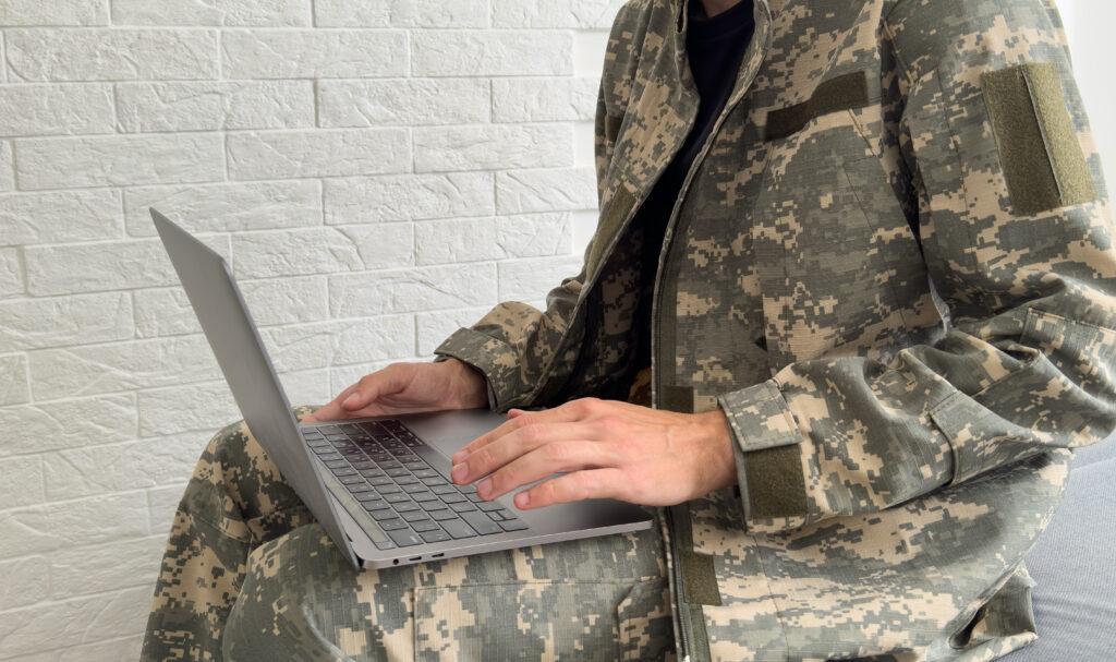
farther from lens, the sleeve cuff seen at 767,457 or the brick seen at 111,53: brick
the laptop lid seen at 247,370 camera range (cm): 91.0
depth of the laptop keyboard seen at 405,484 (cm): 98.2
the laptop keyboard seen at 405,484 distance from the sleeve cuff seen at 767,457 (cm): 21.4
